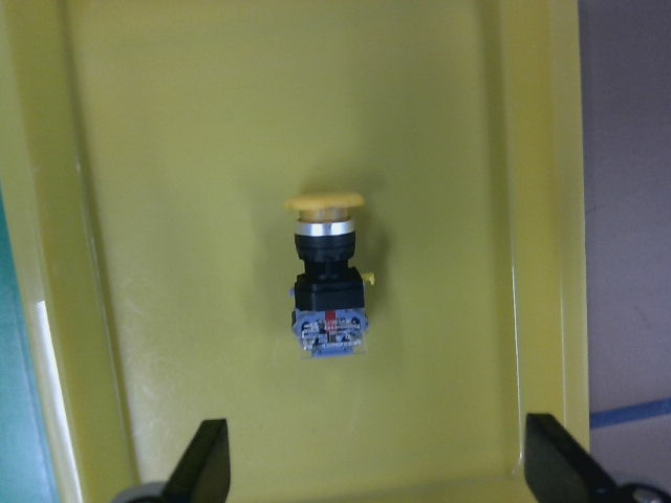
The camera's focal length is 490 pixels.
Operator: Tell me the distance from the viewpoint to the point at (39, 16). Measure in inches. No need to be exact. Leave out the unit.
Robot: 9
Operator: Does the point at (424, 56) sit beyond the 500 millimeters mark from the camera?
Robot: No.
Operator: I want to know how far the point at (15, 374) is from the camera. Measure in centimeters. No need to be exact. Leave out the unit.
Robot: 25
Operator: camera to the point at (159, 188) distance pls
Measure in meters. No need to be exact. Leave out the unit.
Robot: 0.24
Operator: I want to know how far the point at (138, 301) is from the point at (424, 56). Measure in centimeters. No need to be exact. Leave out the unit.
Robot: 19
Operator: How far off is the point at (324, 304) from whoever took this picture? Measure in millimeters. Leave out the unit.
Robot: 224
